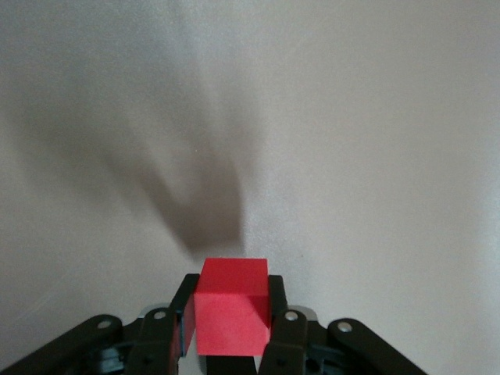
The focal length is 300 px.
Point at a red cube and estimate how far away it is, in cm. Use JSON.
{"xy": [231, 294], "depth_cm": 14.0}
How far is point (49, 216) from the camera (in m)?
0.179
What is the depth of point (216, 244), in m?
0.204
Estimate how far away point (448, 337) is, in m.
0.262
